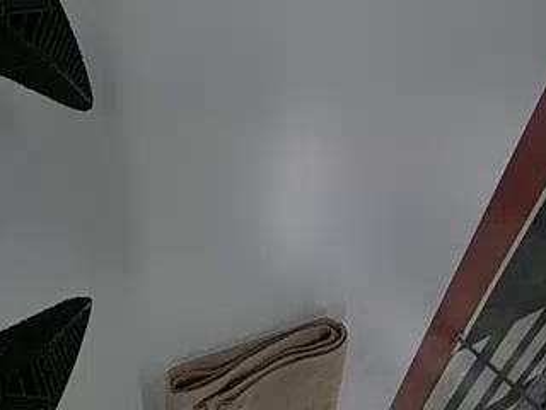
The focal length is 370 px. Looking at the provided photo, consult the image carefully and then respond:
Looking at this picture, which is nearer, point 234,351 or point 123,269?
point 123,269

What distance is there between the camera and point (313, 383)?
457 millimetres

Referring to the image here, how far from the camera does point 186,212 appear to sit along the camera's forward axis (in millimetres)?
275

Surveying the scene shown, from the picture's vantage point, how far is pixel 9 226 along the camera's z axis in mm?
213

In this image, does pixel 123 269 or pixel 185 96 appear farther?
pixel 123 269

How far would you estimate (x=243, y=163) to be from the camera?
0.918 ft

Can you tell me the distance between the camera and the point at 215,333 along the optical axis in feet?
1.198

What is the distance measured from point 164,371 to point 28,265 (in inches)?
7.21

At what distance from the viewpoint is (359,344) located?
53.7 centimetres

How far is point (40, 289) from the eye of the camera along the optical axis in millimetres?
243

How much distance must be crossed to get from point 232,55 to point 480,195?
392 millimetres

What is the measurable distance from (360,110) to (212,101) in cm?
13.4

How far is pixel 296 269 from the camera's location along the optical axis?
1.237ft

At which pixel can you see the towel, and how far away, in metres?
(296, 380), 0.437 metres

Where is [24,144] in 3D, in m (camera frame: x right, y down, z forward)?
(-0.141, -0.034, 0.196)

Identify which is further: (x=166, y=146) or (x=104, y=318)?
(x=104, y=318)

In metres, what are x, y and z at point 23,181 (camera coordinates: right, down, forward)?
(-0.148, -0.014, 0.205)

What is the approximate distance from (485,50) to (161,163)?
31.3 centimetres
